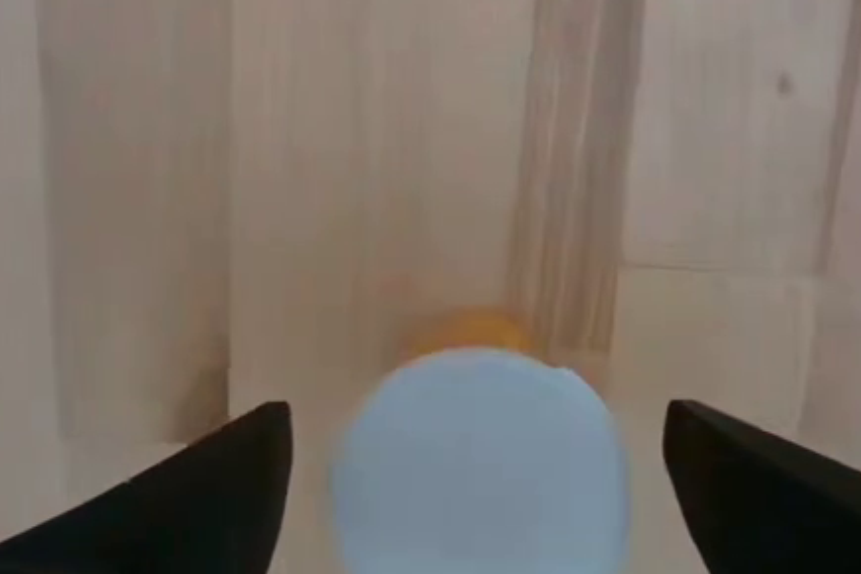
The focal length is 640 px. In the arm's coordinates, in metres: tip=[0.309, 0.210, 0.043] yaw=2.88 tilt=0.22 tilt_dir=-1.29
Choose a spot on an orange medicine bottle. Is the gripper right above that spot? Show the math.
Orange medicine bottle: at (476, 489)
Spot straight below the gripper: (475, 425)
Offset right in the image ≈ 0.001 m
Offset up in the image ≈ -0.004 m
Image right, in the arm's axes = (cos(yaw), sin(yaw)) = (cos(2.88), sin(2.88)) = (-0.966, 0.259)
Image up, in the arm's axes = (-sin(yaw), cos(yaw)) = (-0.259, -0.966)
Move = offset right × image right + offset up × image up = 0.001 × (-0.966, 0.259) + (-0.004) × (-0.259, -0.966) = (0.000, 0.004) m
Goal = tip + move = (0.309, 0.210) + (0.000, 0.004) = (0.309, 0.214) m
Length of the move = √(0.000² + 0.004²) = 0.004 m
Lined up (within 0.02 m)? 0.004 < 0.02, so yes
